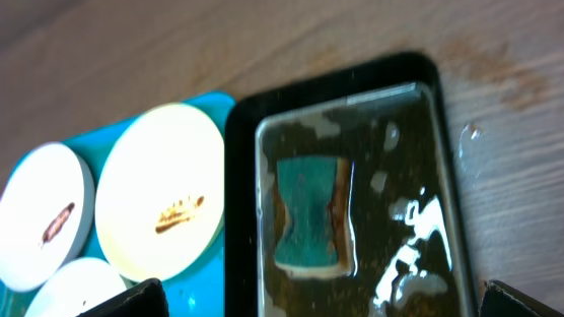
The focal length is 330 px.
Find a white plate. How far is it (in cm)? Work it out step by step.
Position in the image: (51, 183)
Edge pixels: (47, 143), (47, 278)
Apparent size = 278 - 143 = 135 px
Physical size ≈ 17.5 cm
Distance = focal length × physical size / apparent size = 330 × 17.5 / 135 = 42.8 cm
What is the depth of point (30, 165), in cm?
44.8
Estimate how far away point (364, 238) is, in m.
0.27
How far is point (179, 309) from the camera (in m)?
0.32
